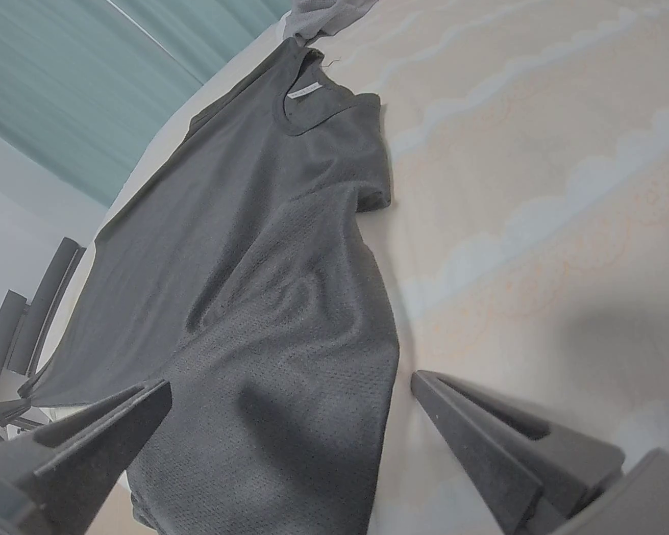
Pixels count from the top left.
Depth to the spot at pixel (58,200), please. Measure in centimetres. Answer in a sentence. The depth is 151.8 centimetres.
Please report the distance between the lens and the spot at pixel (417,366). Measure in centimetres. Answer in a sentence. The camera is 8.5 centimetres from the spot at pixel (417,366).
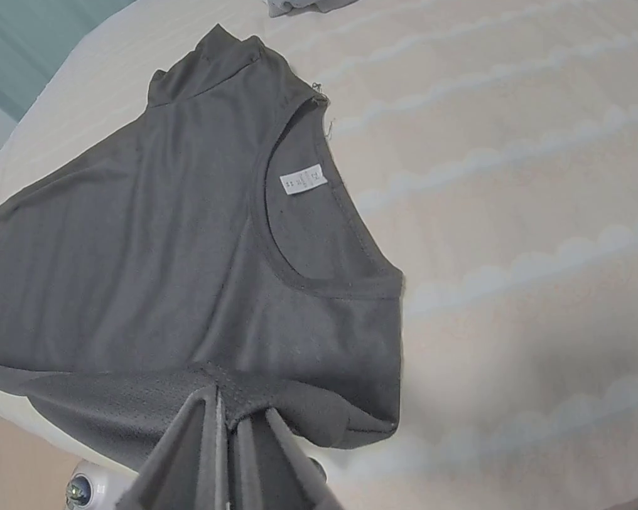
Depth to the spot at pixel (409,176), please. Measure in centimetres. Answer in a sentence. The depth is 22.3 centimetres.
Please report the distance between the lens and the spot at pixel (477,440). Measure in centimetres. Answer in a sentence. The camera is 14.8 centimetres from the spot at pixel (477,440).
